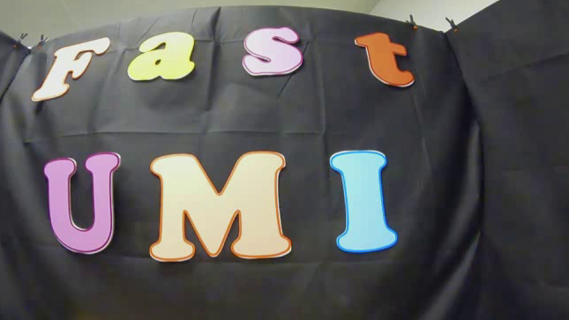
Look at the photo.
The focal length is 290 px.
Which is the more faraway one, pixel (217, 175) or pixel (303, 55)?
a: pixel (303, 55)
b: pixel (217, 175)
a
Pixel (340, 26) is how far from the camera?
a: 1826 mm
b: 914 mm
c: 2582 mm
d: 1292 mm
b
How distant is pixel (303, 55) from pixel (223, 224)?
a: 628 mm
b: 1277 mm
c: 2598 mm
a
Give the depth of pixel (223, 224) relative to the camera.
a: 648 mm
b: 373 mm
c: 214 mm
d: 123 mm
a
